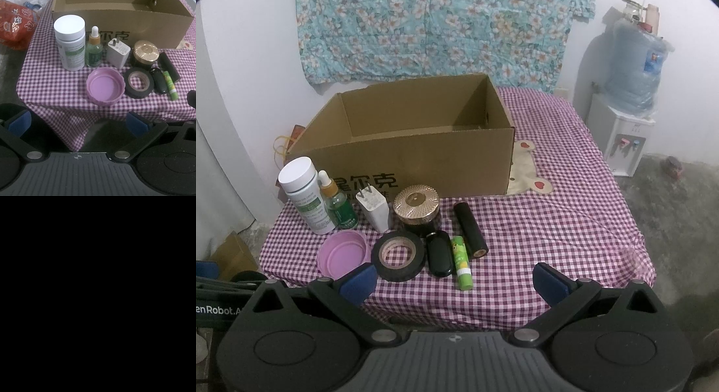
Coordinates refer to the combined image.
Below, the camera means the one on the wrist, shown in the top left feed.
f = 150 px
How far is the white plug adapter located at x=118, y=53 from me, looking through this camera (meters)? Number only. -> 0.27
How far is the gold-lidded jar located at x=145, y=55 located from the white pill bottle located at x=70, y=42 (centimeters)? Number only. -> 14
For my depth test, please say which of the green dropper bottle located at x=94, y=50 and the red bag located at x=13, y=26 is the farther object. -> red bag
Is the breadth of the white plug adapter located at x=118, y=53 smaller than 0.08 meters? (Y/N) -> Y.
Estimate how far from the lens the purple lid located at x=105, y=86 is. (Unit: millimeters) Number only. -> 274
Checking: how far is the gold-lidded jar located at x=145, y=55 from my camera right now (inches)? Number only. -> 10
